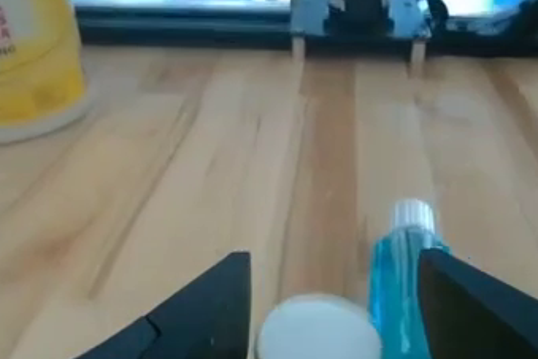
1. Would a student be correct in claiming the camera is closer to the small teal-blue tube at (400, 307) than to the tiny white-capped bottle at (316, 351)? Return JSON.
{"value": "no"}
2. If this image were shown on a transparent display and viewed from its back, is the tiny white-capped bottle at (316, 351) to the right or left of the small teal-blue tube at (400, 307)? Return JSON.
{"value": "right"}
3. Looking from the camera, on which side of the small teal-blue tube at (400, 307) would you find the tiny white-capped bottle at (316, 351), right or left? Return JSON.
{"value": "left"}
4. Cutting a taut straight cable from the camera to each object, which object, the tiny white-capped bottle at (316, 351) or the small teal-blue tube at (400, 307), gets the shorter cable? Return JSON.
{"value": "the tiny white-capped bottle"}
